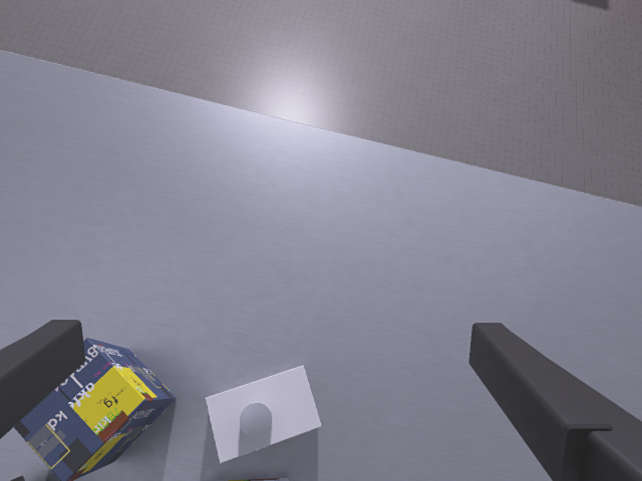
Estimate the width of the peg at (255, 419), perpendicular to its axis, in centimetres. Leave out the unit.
2.4
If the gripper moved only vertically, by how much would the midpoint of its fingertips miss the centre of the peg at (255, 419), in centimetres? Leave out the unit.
3.6
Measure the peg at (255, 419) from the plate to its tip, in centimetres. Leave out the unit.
1.1
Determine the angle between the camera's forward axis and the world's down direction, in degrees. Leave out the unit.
20
